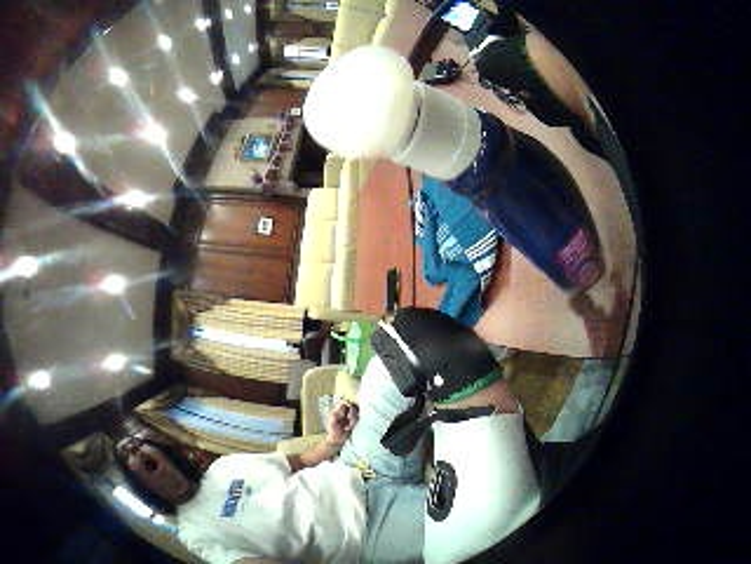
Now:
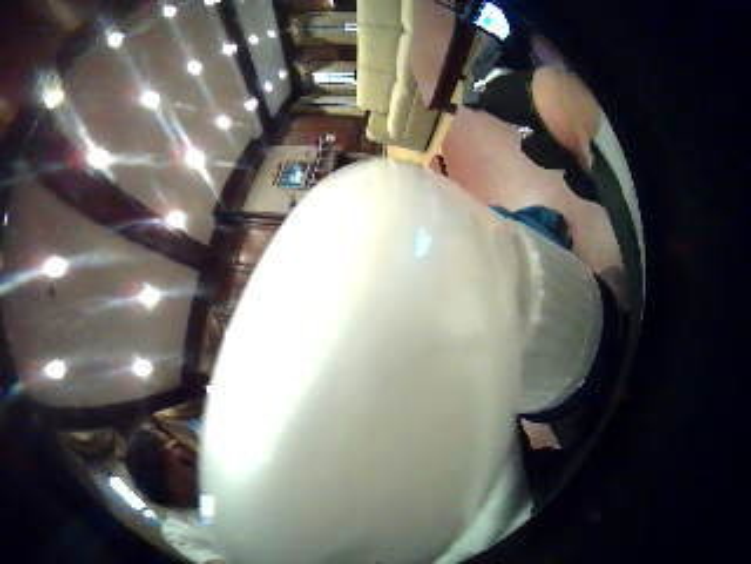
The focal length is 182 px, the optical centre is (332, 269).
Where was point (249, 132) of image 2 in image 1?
[213, 106]
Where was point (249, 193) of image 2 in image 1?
[212, 168]
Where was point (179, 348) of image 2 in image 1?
[149, 337]
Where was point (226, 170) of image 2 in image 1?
[188, 146]
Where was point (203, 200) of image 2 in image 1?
[164, 179]
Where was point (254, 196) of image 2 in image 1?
[216, 171]
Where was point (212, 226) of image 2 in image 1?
[173, 205]
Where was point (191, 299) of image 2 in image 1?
[155, 283]
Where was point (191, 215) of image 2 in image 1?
[152, 194]
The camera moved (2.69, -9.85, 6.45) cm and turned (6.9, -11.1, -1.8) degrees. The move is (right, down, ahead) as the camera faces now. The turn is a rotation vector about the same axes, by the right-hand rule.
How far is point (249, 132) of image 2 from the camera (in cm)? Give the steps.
Match in image 1: (213, 106)
Lens distortion: too large to triangulate
Depth by eye: about 414.5 cm
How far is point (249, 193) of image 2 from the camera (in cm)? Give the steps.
Match in image 1: (212, 168)
Lens distortion: too large to triangulate
Depth by eye: about 405.2 cm
